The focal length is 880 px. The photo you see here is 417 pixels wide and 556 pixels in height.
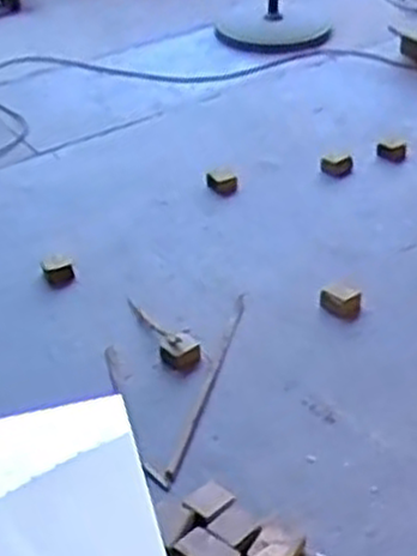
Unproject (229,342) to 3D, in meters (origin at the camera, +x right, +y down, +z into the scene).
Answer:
(0.040, 0.122, 1.676)

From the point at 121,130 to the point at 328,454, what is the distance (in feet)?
3.95

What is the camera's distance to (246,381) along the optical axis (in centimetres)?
159.1

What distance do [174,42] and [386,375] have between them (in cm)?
129.3

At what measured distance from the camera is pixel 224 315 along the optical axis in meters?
1.73

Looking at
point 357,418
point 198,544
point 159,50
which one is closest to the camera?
point 198,544

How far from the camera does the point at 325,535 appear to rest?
4.310 feet

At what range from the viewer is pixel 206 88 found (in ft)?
7.88

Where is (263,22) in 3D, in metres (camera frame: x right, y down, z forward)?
(0.148, -0.687, 2.504)

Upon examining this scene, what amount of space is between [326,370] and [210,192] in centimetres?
62.0

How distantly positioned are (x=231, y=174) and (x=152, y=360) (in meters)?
0.63

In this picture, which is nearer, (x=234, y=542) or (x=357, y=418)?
(x=234, y=542)

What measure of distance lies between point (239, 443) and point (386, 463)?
0.25m

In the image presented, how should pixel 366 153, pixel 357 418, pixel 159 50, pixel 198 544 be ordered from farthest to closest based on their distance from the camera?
pixel 159 50 > pixel 366 153 > pixel 357 418 > pixel 198 544

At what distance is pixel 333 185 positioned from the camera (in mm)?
2098

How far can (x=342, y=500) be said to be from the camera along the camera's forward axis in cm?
136.5

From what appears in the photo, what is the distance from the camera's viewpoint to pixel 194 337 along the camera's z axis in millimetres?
1680

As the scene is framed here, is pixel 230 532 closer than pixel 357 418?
Yes

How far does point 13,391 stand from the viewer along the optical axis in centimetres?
166.6

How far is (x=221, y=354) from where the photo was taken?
5.423 ft

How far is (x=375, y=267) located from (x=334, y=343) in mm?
244

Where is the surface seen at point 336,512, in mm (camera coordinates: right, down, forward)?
(200, 365, 1346)

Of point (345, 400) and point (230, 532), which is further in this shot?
point (345, 400)
